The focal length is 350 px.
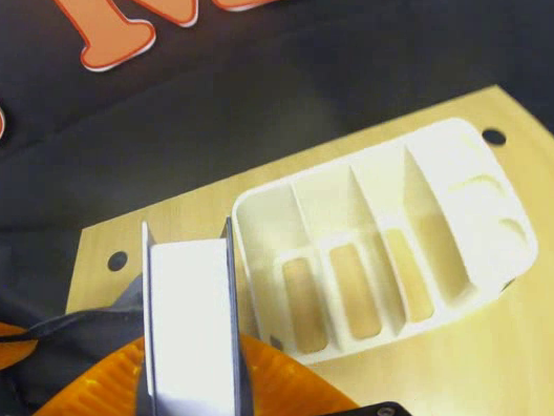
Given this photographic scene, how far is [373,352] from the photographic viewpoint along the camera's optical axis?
44.4 cm

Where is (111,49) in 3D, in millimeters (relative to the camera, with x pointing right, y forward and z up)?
(-209, 369, 247)

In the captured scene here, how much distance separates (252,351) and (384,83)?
1.961ft

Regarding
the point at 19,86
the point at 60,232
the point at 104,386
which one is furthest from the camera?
the point at 60,232

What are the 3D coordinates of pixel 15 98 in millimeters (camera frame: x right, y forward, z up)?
(-396, 382, 200)

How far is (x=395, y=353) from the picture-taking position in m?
0.435

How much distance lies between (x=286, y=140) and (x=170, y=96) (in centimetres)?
25.9

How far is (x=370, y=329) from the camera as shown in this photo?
463 mm

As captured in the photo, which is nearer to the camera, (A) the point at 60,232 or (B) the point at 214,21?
(B) the point at 214,21

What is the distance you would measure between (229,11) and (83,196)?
0.536 m

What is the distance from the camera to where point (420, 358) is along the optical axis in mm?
418

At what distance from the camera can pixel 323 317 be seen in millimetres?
491

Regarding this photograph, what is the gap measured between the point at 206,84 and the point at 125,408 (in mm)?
499

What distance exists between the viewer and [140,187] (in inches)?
26.58

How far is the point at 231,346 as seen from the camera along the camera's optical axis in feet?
0.407

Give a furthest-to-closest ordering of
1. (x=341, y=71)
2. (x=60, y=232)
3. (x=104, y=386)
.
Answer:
1. (x=60, y=232)
2. (x=341, y=71)
3. (x=104, y=386)

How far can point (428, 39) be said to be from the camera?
49.6 cm

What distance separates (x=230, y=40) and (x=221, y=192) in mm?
381

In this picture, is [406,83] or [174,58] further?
[406,83]

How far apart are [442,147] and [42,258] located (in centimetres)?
103.9

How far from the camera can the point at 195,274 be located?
13.7 cm

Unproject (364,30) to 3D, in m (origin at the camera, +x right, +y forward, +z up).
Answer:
(0.162, 0.458, 0.309)

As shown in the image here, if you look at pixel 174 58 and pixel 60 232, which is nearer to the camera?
pixel 174 58
